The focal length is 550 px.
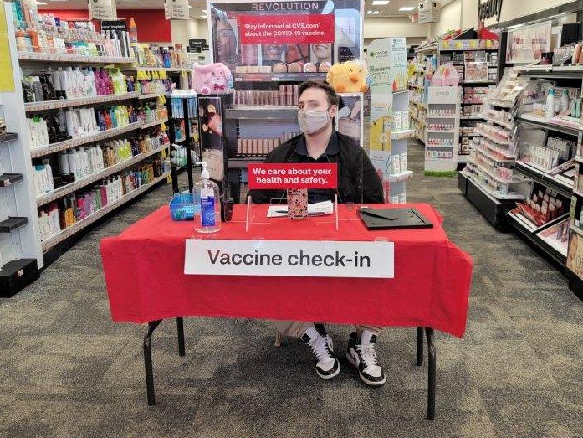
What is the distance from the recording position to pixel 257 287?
8.86ft

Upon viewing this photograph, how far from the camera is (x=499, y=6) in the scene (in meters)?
11.8

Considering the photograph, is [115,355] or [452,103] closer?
[115,355]

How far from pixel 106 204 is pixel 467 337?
4.94 metres

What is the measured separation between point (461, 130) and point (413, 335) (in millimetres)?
7630

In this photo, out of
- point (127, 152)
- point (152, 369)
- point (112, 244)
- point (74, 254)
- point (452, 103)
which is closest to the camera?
point (112, 244)

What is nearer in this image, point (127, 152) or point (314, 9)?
point (314, 9)

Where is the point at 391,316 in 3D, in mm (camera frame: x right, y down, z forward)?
(482, 465, 2640)

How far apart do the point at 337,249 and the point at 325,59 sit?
3094 millimetres

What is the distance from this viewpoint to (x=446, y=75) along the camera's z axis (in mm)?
9528

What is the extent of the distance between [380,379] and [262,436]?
2.60 ft

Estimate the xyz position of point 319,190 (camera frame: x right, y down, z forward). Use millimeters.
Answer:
(174, -174, 3372)

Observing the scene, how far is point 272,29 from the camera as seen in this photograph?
14.7 ft

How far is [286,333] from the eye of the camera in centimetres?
333

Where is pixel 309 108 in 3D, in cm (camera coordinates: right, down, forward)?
(11, -66, 331)

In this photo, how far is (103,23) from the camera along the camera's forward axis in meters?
8.60

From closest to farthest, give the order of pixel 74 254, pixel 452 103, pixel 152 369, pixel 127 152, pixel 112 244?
pixel 112 244 < pixel 152 369 < pixel 74 254 < pixel 127 152 < pixel 452 103

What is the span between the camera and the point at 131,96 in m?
7.93

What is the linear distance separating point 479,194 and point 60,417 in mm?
5805

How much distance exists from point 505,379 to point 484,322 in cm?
85

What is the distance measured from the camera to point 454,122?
976 cm

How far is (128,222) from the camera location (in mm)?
7192
